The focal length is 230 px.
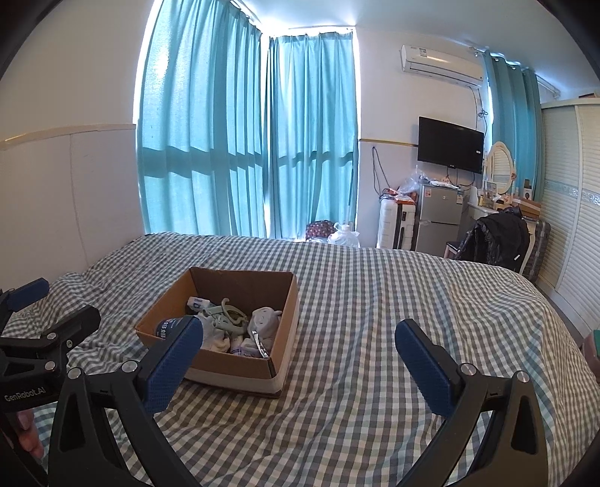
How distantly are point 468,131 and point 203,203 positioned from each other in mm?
2365

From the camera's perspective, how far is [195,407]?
260 mm

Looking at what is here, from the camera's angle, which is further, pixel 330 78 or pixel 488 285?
pixel 330 78

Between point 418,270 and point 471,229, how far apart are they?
0.901 metres

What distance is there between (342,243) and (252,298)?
135.2 centimetres

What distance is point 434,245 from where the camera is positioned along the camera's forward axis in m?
1.729

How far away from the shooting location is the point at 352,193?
7.312 ft

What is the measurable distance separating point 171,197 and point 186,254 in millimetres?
612

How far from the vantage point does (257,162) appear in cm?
206.1

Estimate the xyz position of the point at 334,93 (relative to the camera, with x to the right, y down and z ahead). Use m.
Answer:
(0.347, -1.587, 1.898)

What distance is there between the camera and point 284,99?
200.8cm

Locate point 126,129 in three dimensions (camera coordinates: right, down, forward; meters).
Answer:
(-0.696, -0.493, 0.640)

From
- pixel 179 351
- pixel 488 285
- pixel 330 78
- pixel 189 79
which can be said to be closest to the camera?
pixel 179 351

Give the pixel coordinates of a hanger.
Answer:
(227,312)

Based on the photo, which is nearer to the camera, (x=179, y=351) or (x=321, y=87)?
(x=179, y=351)

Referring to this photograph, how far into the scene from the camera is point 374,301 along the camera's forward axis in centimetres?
44.2

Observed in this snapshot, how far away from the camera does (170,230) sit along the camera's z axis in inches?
44.35

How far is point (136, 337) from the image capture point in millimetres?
345
